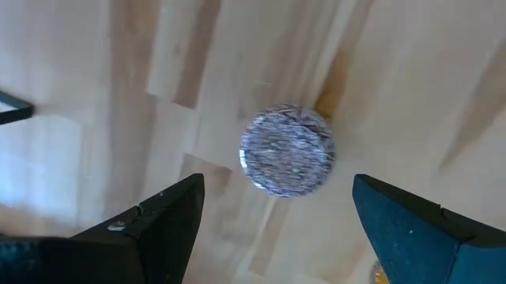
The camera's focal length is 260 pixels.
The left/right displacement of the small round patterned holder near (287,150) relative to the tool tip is 1.1 centimetres to the right.
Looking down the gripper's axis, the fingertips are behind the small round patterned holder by 5.9 centimetres.
